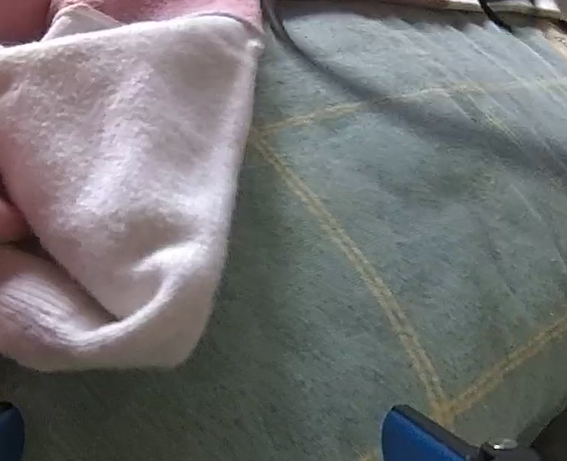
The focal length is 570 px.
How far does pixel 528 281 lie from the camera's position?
23.8 centimetres

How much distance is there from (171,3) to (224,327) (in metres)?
0.186

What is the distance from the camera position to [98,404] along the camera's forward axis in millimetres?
152

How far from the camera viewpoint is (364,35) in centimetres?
35.2

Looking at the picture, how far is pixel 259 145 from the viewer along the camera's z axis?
0.248m

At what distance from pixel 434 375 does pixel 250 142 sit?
126 mm

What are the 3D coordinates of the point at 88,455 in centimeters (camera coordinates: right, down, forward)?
(-5.4, 6.3, 14.2)

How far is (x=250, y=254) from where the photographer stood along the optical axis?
20.3cm

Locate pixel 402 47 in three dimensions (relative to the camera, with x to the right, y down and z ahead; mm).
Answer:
(81, -121, 354)

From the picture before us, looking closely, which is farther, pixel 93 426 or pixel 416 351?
pixel 416 351

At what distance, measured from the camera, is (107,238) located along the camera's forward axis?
14.2cm

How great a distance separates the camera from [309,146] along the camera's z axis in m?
0.254

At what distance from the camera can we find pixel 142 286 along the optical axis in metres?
0.135

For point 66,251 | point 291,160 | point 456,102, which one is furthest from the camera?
point 456,102

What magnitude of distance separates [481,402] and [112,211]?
0.149m

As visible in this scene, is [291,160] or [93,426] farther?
[291,160]

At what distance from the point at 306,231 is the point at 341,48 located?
0.160m

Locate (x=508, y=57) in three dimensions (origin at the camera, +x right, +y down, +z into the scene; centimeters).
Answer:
(17.8, -13.5, 40.3)

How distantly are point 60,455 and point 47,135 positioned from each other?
95mm

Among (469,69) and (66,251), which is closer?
(66,251)

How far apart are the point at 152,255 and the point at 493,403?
143mm

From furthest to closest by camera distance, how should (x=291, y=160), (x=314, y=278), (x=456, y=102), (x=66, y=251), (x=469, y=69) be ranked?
(x=469, y=69), (x=456, y=102), (x=291, y=160), (x=314, y=278), (x=66, y=251)

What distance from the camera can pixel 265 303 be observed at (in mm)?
191
